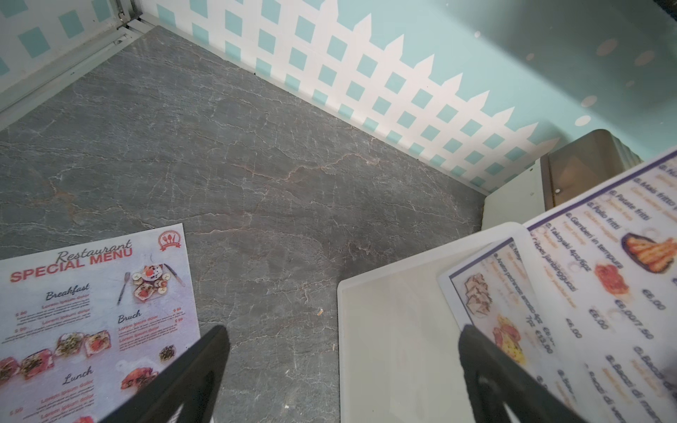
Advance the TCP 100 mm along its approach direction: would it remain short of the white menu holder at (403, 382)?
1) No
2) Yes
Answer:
1
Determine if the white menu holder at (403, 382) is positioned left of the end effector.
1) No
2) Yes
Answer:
1
